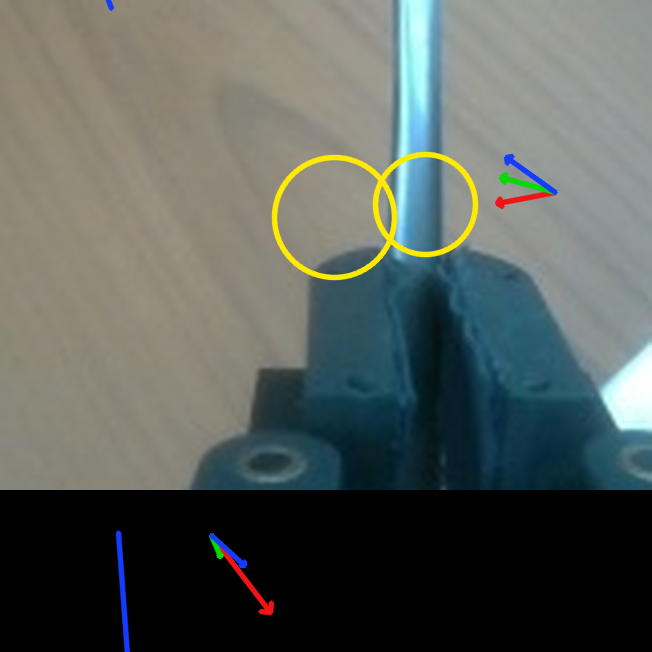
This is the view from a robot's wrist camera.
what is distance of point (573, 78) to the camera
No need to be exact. 20 centimeters.
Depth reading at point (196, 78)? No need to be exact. 22 centimeters.
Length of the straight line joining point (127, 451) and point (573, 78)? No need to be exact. 13 centimeters.
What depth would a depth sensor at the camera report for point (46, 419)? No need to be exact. 20 centimeters.
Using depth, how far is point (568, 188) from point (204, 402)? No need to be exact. 9 centimeters.
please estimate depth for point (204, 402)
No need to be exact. 19 centimeters.
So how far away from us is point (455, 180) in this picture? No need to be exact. 20 centimeters.
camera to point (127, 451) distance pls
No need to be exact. 19 centimeters.
